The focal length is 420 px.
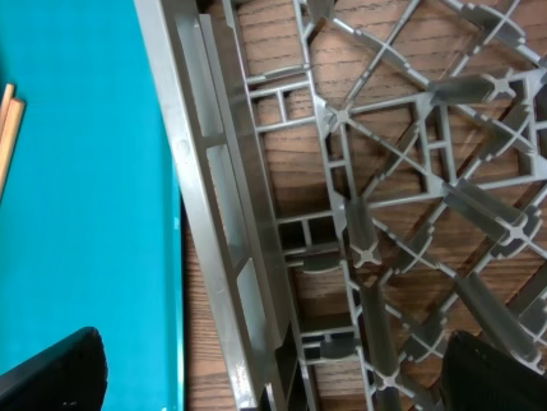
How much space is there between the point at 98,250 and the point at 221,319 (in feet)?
0.486

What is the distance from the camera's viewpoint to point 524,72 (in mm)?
200

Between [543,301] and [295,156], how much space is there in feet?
0.529

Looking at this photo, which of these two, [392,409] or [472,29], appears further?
[392,409]

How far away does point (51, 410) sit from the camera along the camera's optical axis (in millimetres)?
74

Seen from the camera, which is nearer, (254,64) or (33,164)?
(254,64)

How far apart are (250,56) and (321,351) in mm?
181

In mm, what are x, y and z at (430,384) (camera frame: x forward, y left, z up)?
(264, -100, -114)

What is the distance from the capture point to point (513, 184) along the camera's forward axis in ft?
0.700

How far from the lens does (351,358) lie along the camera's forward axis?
252 millimetres

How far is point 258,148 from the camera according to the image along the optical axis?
0.746 ft

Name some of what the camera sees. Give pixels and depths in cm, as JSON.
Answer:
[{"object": "teal tray", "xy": [86, 164], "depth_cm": 26.1}, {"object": "rack wall", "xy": [212, 227], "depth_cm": 15.2}]

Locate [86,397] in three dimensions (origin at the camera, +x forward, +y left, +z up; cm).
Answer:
(8.7, 3.9, -4.0)

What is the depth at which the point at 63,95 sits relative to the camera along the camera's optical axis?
25.3 centimetres

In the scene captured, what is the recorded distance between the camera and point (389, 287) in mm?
251

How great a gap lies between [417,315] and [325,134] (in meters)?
0.125

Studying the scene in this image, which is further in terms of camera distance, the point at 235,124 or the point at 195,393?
the point at 195,393

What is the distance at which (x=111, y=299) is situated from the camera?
0.923 feet
